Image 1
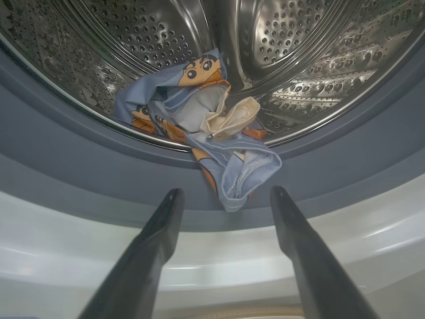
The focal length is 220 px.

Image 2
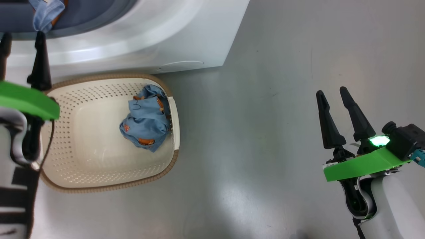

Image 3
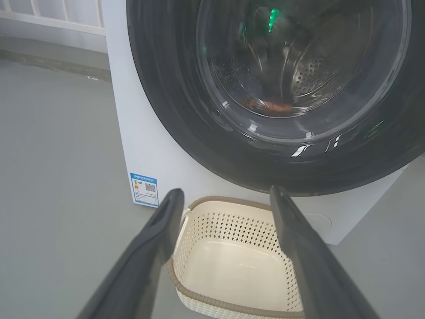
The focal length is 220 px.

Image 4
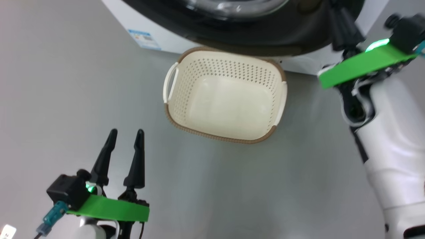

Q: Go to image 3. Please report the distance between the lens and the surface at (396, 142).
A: About 30.7 cm.
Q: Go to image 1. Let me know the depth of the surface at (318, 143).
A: About 17.1 cm.
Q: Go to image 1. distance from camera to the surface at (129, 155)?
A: About 17.3 cm.
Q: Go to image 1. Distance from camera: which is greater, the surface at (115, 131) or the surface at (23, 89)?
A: The surface at (115, 131).
